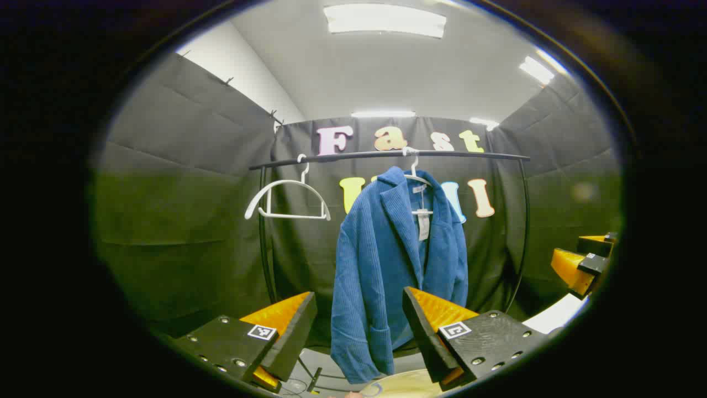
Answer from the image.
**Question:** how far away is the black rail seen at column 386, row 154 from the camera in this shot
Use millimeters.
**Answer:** 462 millimeters.

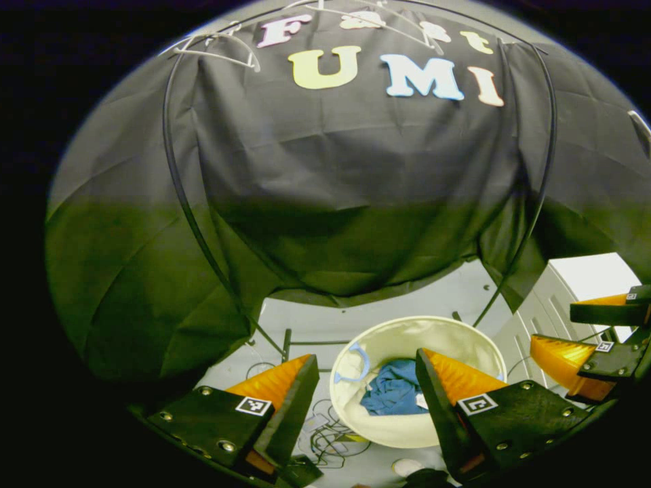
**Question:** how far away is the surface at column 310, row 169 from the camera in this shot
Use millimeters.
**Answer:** 770 millimeters.

